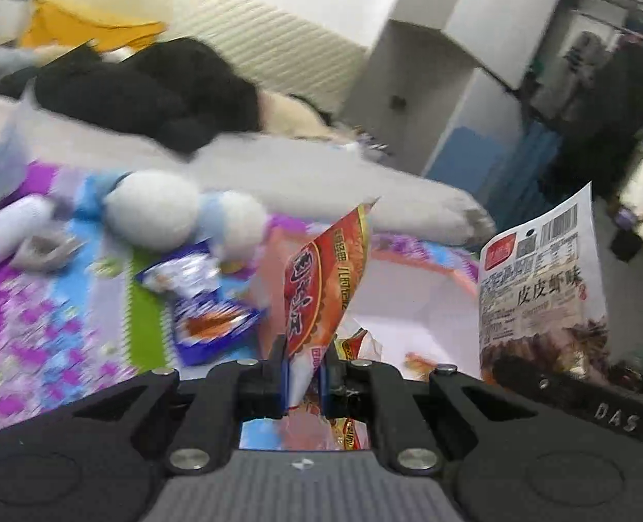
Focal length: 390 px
> depth from camera for the cream ribbed headboard at [254, 29]
I need it in mm. A rough figure will do.
1667
> Of the grey duvet at [332, 178] and the red-orange snack packet at [329, 287], which sits deeper in the scene?
grey duvet
> What's the distance to the white-and-blue plush toy at [182, 219] from the camera position, in mm? A rough figure will do.
474
> In this picture, how far from the camera is the white cabinet at [476, 23], in mm? A rough figure will do.
1622
> Is the blue-white wrapper at [208, 312] located more distant from the camera compared to point [413, 11]? (Y/N)
N
> Does point [253, 409] or point [351, 312] sit farther from the camera?
point [351, 312]
> If I'm looking through this camera, how far away is point [374, 258], in mm? A rough figure will do.
557
